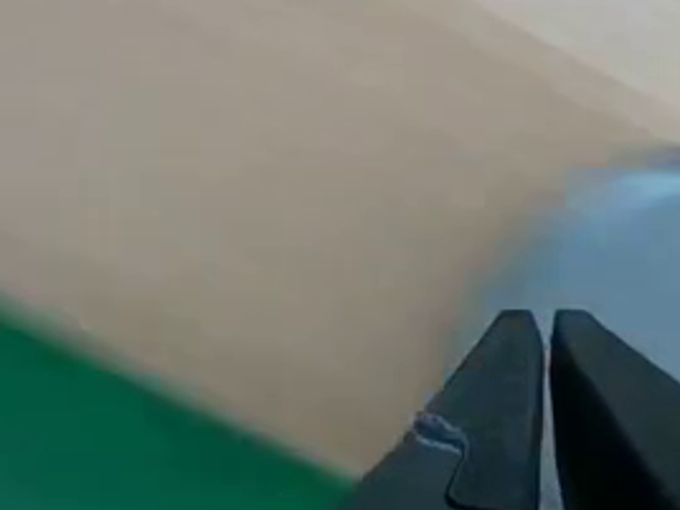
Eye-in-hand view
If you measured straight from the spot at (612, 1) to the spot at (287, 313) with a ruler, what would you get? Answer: 11.0 centimeters
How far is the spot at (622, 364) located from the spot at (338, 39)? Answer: 12.3 centimeters
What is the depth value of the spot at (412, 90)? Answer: 18.6 centimeters
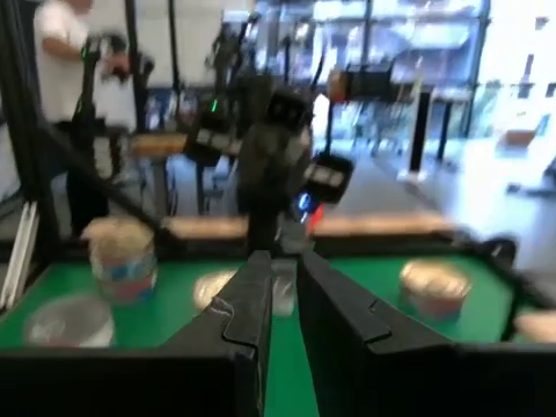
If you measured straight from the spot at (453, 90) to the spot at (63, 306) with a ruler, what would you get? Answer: 399.3 centimeters
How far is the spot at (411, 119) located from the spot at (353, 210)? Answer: 132.4 centimeters
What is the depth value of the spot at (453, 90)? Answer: 367.5 centimeters
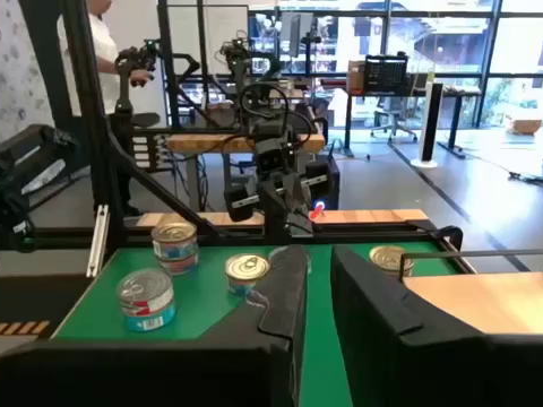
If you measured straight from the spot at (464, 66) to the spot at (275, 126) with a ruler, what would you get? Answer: 388.1 centimeters
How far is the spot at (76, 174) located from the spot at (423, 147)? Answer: 340.9 centimeters
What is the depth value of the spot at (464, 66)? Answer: 371.4 centimeters
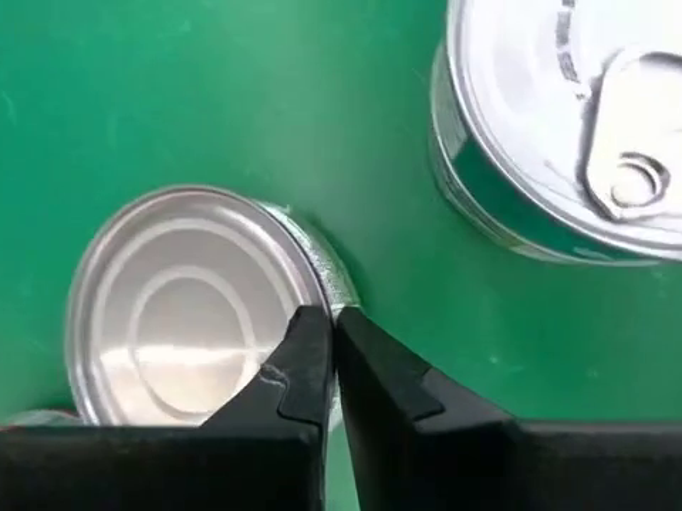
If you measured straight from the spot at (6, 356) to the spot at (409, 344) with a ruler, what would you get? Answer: 15.6 centimeters
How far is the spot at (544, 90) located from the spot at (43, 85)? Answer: 17.9 centimeters
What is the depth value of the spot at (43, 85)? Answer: 17.1 centimeters
